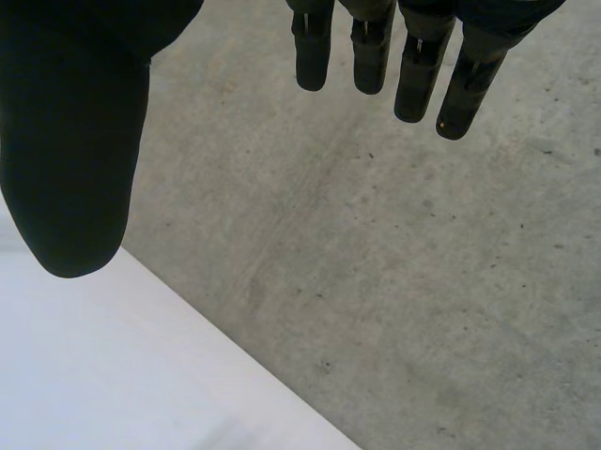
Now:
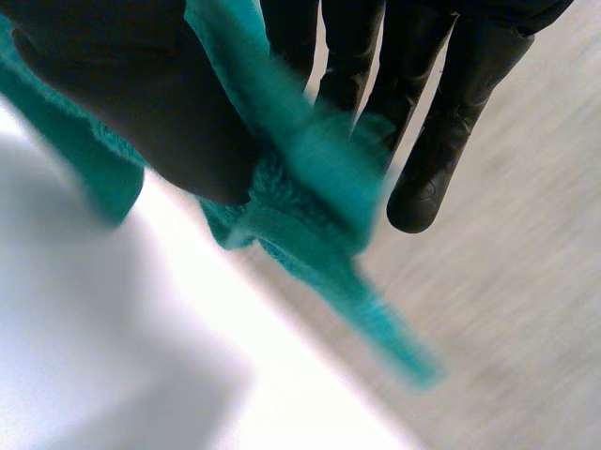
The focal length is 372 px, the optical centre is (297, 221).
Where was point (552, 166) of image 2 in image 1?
[469, 206]
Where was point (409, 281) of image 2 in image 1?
[369, 320]
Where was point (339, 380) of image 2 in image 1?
[320, 420]
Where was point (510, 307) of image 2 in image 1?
[456, 331]
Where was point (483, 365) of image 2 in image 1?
[442, 386]
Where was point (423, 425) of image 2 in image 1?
out of view
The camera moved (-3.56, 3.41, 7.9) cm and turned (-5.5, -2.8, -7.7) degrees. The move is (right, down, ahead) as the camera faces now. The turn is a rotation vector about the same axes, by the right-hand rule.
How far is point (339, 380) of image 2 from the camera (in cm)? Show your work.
Match in image 1: (320, 420)
Lens distortion: small
Without the rotation = (320, 420) rotated by (5.5, 2.8, 7.7) degrees = (313, 379)
Disparity in x = 313 - 339 = -26 px
Pixels from centre = 313 - 297 = 16 px
Depth = (focal length * move right - pixels from centre * move ahead) / disparity = (372 * (-3.56) - 16 * 7.9) / (-26) = (-1324.32 - 126.4) / (-26) = -1450.72 / (-26) = 55.8 cm
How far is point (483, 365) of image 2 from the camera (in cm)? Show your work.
Match in image 1: (442, 386)
Lens distortion: small
Without the rotation = (442, 386) rotated by (5.5, 2.8, 7.7) degrees = (436, 366)
Disparity in x = 436 - 483 = -47 px
Pixels from centre = 436 - 297 = 139 px
Depth = (focal length * move right - pixels from centre * move ahead) / disparity = (372 * (-3.56) - 139 * 7.9) / (-47) = (-1324.32 - 1098.1) / (-47) = -2422.42 / (-47) = 51.5 cm
